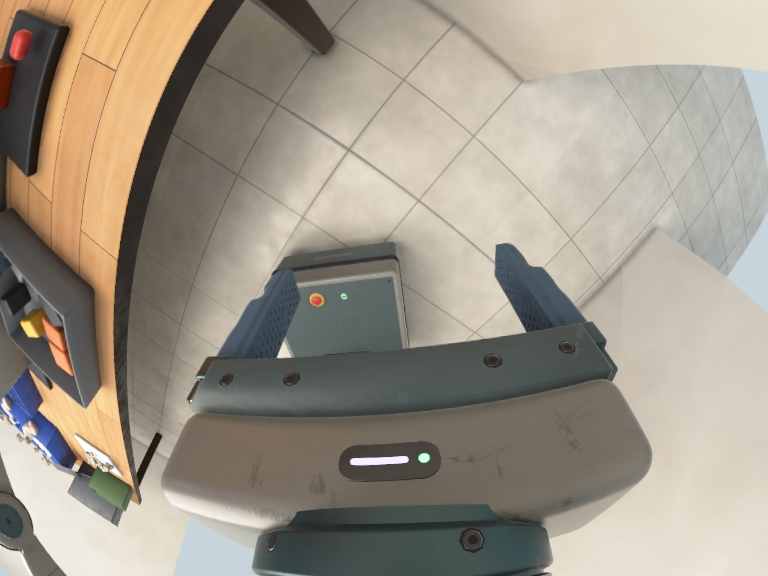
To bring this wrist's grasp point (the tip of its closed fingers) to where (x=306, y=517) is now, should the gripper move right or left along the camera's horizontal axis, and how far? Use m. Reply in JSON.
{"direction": "left", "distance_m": 0.019}

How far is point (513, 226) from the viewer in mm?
1078

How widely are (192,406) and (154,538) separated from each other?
3.65 meters

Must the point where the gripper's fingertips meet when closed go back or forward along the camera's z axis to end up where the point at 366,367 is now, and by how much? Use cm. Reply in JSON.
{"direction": "back", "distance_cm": 9.0}

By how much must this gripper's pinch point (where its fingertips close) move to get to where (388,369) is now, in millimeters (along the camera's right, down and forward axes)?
(-5, 29, -92)

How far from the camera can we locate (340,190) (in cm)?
102.1

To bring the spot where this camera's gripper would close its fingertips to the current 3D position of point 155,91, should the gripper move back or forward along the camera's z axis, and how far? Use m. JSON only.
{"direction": "forward", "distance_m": 0.063}

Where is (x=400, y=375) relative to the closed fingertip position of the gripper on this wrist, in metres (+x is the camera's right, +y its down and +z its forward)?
(-0.002, 0.030, -0.094)

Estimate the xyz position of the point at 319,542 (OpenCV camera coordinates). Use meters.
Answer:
(-0.009, 0.037, 0.032)

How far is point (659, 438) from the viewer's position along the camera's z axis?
635 mm

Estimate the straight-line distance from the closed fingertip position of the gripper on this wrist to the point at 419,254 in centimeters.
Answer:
100.0

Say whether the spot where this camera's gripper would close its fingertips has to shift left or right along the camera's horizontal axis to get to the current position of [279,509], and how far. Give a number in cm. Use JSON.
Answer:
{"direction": "left", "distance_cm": 2.5}

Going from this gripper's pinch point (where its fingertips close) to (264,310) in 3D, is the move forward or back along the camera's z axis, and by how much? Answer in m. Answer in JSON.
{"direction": "back", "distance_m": 0.035}

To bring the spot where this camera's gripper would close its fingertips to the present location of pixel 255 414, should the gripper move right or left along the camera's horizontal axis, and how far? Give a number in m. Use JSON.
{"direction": "left", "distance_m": 0.037}

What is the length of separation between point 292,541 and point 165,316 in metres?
1.74

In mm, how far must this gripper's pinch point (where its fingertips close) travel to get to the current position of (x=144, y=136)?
353

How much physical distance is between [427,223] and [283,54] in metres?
0.80

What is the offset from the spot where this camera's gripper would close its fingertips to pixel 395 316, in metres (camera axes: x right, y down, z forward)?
(0.031, 0.101, 0.815)

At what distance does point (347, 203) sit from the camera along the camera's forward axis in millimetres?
1046

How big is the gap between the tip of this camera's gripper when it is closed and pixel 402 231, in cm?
96.0
